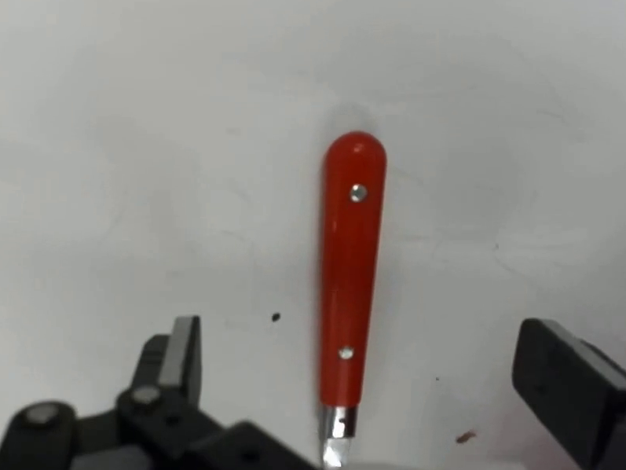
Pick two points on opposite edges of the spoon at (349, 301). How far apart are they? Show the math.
Actual size ≈ 1.6 cm
Opposite edges: (319, 299), (371, 303)
Size in pixels = sqrt((371 - 319)^2 + (303 - 299)^2) = 52 px
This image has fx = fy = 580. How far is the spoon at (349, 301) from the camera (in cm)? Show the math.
Distance = focal length * actual size / size in pixels = 580 * 1.6 / 52 = 17.8 cm
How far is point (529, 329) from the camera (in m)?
0.154
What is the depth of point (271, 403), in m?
0.197
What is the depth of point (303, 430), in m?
0.200
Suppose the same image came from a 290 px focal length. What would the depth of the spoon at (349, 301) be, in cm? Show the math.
Distance = focal length * actual size / size in pixels = 290 * 1.6 / 52 = 8.9 cm
